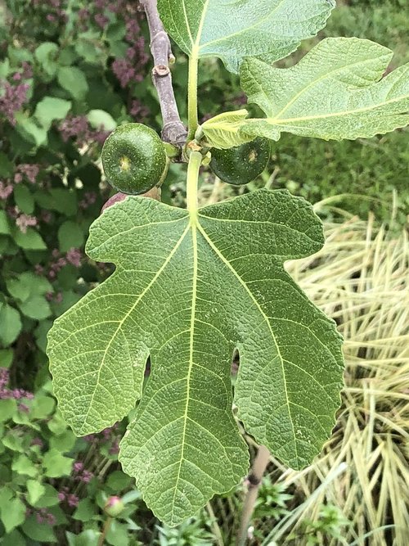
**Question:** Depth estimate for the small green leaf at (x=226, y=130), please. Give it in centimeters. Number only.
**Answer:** 48.9

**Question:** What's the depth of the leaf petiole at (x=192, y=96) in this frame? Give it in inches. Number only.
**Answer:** 20.8

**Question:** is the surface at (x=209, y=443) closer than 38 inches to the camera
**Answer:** yep

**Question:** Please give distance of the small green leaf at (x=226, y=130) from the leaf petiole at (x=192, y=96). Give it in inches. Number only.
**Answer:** 2.0

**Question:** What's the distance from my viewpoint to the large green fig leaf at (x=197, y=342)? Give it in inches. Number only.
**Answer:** 20.2

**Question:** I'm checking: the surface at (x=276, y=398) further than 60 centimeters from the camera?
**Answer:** nope

